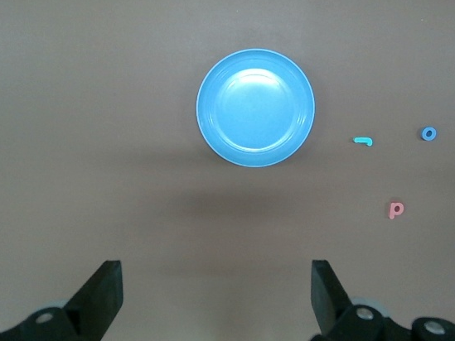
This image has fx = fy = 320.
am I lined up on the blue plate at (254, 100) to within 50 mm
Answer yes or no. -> No.
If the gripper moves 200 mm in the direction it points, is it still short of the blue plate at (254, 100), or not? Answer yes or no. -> Yes.
